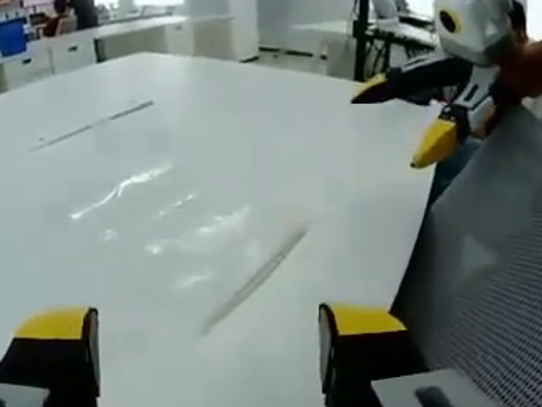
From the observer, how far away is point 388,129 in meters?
0.594

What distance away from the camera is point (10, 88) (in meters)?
1.670

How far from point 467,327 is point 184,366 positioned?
203 mm

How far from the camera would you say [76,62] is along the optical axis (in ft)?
6.818

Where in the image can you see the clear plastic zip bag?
(173, 233)

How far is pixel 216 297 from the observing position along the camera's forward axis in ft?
0.895

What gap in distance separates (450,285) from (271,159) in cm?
30.6

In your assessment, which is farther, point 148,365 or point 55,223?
point 55,223

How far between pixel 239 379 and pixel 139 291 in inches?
4.71

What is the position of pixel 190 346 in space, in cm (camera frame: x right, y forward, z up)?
(-5.5, 23.1, -11.0)

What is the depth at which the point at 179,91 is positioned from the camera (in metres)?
0.762

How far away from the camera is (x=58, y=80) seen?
0.913 meters

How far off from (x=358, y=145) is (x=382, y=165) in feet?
0.235

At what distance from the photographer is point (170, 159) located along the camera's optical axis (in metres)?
0.468

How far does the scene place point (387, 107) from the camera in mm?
698

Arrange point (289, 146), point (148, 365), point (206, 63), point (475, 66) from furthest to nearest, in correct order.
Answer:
1. point (206, 63)
2. point (289, 146)
3. point (475, 66)
4. point (148, 365)

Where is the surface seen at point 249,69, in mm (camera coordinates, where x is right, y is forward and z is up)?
(-59, 958, 405)

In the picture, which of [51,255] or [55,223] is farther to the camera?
[55,223]
